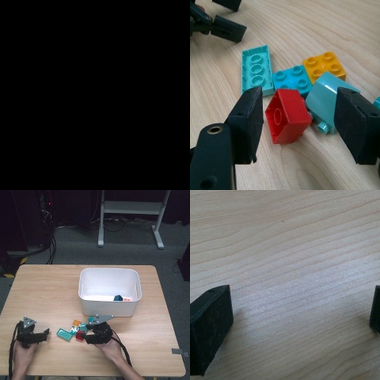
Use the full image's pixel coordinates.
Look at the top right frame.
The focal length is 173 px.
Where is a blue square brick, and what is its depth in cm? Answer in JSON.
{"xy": [292, 79], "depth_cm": 15.5}
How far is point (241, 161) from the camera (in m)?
0.077
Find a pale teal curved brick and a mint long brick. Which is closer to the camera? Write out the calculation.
Pale teal curved brick: at (321, 96), depth ≈ 13.1 cm
Mint long brick: at (256, 73), depth ≈ 17.8 cm
Compare the depths: 13.1 < 17.8
Closer: pale teal curved brick
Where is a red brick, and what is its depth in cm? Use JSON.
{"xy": [286, 115], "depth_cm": 11.7}
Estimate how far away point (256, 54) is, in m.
0.194
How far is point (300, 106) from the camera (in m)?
0.127
